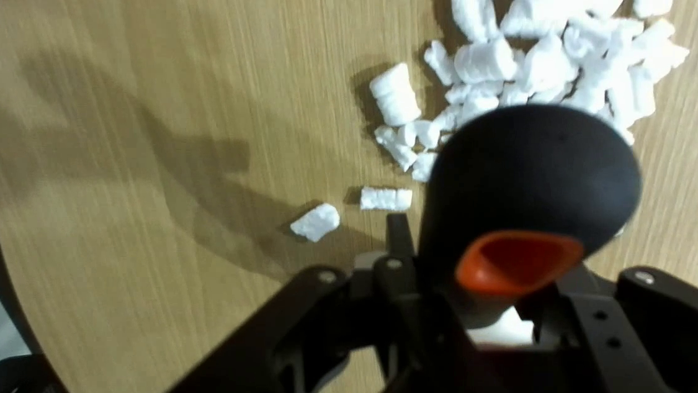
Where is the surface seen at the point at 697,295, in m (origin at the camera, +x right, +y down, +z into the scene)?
(0.086, 0.024, 0.109)

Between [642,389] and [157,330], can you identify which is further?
[157,330]

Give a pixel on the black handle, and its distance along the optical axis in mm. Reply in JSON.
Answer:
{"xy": [535, 161], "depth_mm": 77}

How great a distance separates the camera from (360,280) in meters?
0.127

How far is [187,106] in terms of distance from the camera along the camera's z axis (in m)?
0.281

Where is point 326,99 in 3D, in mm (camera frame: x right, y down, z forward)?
(-13, -57, 269)

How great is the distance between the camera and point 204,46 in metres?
0.263

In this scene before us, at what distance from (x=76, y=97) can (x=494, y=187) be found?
0.288 m

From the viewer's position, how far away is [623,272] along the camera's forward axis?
4.70 inches

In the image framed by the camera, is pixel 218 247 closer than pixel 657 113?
No

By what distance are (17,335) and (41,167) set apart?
1305 mm

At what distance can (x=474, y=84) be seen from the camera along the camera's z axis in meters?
0.243

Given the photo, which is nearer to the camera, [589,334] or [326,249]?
[589,334]

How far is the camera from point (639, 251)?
0.968 feet

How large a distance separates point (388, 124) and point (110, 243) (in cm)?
22.0

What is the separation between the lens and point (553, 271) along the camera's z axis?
3.54 inches

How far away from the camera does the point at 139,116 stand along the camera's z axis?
0.287 meters

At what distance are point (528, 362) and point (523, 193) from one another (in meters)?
0.037
